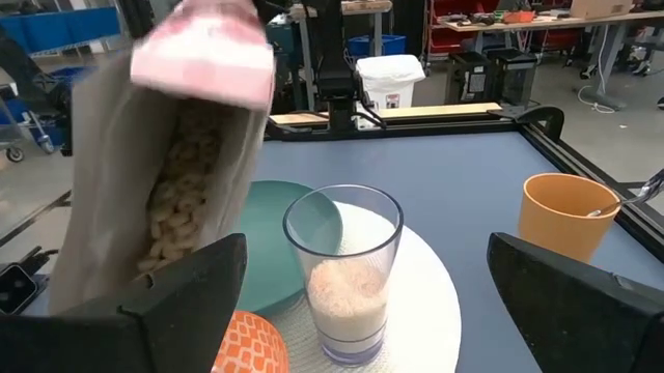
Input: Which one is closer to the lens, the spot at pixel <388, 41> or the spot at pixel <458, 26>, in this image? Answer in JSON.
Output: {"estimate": "spot at pixel <458, 26>"}
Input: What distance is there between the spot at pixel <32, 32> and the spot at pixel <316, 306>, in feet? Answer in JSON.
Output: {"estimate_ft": 13.0}
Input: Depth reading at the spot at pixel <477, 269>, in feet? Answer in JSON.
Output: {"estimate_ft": 1.2}
